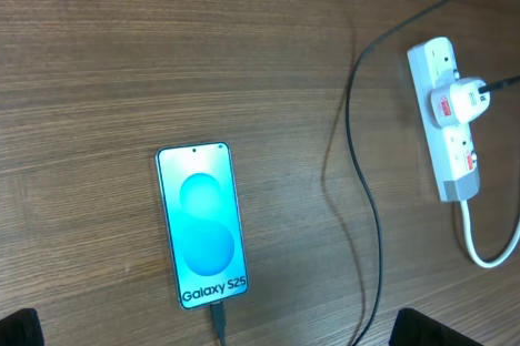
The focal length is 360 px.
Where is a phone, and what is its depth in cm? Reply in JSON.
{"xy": [195, 170], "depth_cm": 32.5}
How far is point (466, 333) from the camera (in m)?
0.502
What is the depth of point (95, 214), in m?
0.299
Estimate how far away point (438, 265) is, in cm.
47.6
